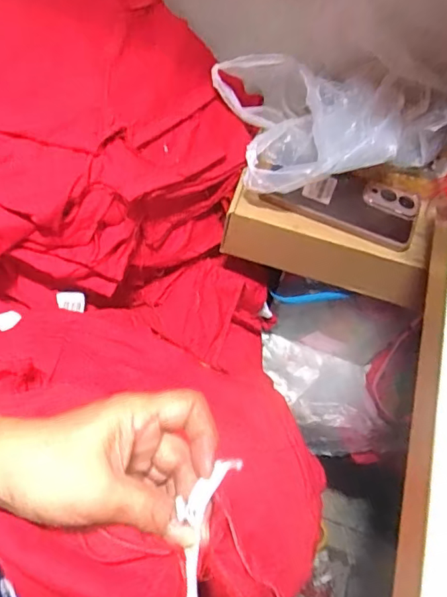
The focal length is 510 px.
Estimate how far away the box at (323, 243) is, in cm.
57.8
